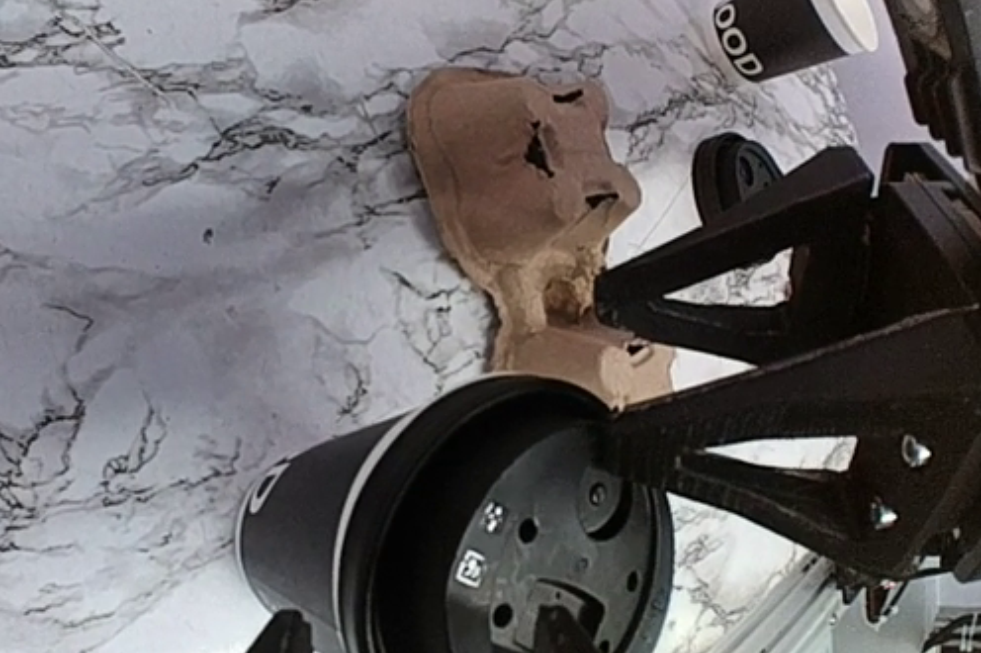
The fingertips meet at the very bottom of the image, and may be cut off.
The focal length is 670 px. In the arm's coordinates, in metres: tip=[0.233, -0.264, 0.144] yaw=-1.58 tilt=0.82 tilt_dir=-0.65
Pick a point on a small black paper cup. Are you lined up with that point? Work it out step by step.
Small black paper cup: pixel (802, 18)
Spot straight below the gripper: (353, 603)
Gap right in the picture: about 0.332 m
Gap up in the picture: about 0.271 m
Picture right, in the arm's axes = (cos(yaw), sin(yaw)) = (cos(-1.58), sin(-1.58)) = (-0.009, -1.000)
Picture up, in the arm's axes = (-sin(yaw), cos(yaw)) = (1.000, -0.009)
Move = gap right * picture right + gap up * picture up = 0.332 * (-0.009, -1.000) + 0.271 * (1.000, -0.009) = (0.268, -0.334) m
Goal = tip + move = (0.233, -0.264) + (0.268, -0.334) = (0.501, -0.598) m
Length of the move = sqrt(0.268^2 + (-0.334)^2) = 0.428 m
Lined up (within 0.02 m)? 0.428 >= 0.02, so no
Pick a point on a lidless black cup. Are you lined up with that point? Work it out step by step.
Lidless black cup: pixel (424, 533)
Spot straight below the gripper: (353, 603)
Gap right in the picture: about 0.012 m
Gap up in the picture: about 0.013 m
Picture right, in the arm's axes = (cos(yaw), sin(yaw)) = (cos(-1.58), sin(-1.58)) = (-0.009, -1.000)
Picture up, in the arm's axes = (-sin(yaw), cos(yaw)) = (1.000, -0.009)
Move = gap right * picture right + gap up * picture up = 0.012 * (-0.009, -1.000) + 0.013 * (1.000, -0.009) = (0.013, -0.012) m
Goal = tip + move = (0.233, -0.264) + (0.013, -0.012) = (0.246, -0.276) m
Length of the move = sqrt(0.013^2 + (-0.012)^2) = 0.018 m
Lined up (within 0.02 m)? 0.018 < 0.02, so yes
